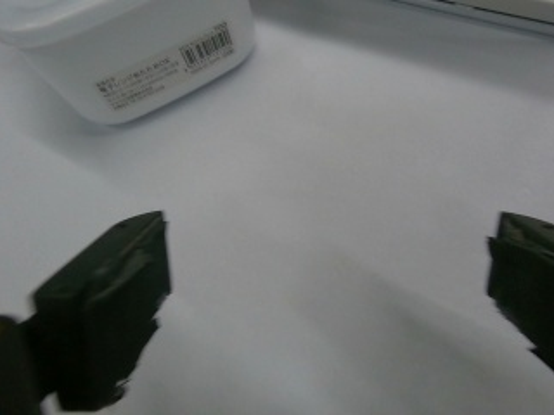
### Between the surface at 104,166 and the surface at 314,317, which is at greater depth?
The surface at 104,166

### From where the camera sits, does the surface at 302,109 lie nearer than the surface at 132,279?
No

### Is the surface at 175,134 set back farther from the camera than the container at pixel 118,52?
Yes

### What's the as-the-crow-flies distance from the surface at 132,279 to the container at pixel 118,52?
0.132 m

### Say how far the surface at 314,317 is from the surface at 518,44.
0.168 m

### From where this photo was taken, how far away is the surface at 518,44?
0.180 m

